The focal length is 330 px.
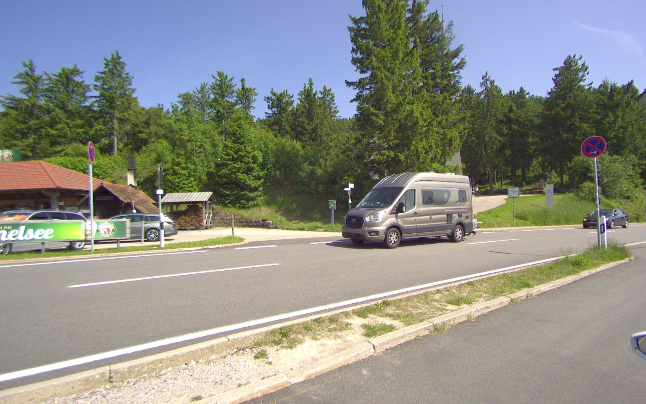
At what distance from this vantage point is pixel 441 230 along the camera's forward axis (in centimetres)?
1287

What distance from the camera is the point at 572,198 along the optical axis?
126ft

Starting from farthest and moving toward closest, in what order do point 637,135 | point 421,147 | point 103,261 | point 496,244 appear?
point 637,135, point 421,147, point 496,244, point 103,261

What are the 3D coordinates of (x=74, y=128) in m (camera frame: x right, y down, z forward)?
(-40.07, -11.71, 52.87)

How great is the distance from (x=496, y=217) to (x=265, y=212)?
18.9m

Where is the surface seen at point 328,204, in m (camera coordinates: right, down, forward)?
(0.22, 0.00, 24.53)

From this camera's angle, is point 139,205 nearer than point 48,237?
No

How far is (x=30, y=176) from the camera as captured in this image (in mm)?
24421

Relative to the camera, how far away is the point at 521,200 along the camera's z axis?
36083mm

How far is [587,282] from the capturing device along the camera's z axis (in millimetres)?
6323

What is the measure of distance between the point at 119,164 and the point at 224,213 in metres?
18.4

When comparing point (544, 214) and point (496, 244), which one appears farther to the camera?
point (544, 214)

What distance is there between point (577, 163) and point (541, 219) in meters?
21.5

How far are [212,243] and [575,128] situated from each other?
6287 centimetres

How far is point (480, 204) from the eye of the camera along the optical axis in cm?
3538

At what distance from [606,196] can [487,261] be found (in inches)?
1866

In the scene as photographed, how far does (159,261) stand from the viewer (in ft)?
25.8

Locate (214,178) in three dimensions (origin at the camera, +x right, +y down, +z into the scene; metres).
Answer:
(-10.16, -2.23, 30.21)

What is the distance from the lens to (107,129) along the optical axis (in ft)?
185

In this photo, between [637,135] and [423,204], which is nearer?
[423,204]

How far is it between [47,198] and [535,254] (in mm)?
32114

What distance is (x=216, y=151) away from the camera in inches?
1374

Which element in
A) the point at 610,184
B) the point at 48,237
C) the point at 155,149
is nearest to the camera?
the point at 48,237
